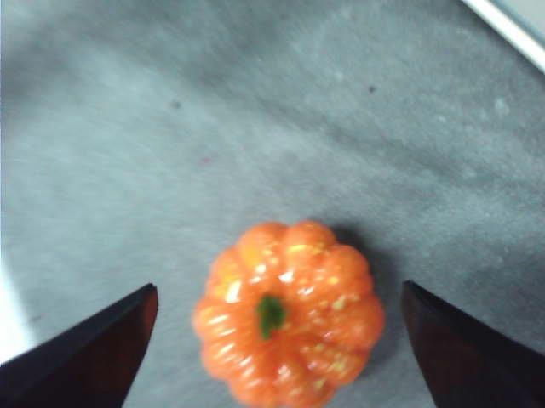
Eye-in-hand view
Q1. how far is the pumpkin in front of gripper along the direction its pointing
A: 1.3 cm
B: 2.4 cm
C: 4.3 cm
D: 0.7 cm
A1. B

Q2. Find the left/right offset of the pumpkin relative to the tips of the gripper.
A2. right 0.3 cm

